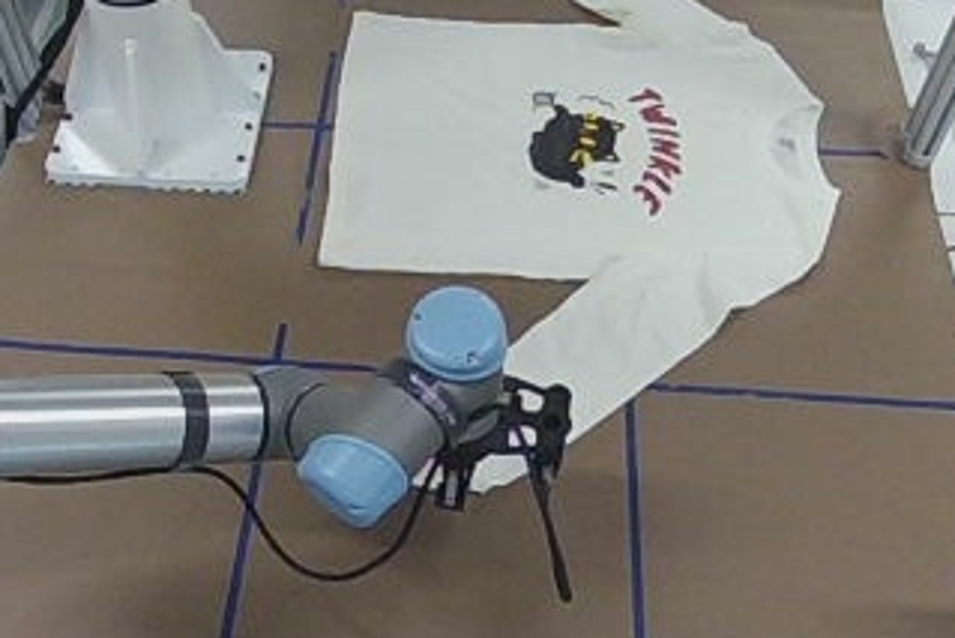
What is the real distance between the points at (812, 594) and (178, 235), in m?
0.840
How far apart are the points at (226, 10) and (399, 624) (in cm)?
100.7
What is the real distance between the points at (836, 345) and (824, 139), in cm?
36.0
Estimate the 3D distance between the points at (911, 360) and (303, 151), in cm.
79.4
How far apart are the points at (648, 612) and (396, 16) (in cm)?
98.4
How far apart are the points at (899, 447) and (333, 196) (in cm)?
73.3
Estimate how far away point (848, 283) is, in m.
1.336
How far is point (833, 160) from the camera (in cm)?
145.3
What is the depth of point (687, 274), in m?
1.322
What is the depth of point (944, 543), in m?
1.127
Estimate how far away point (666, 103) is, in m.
1.520
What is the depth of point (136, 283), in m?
1.329
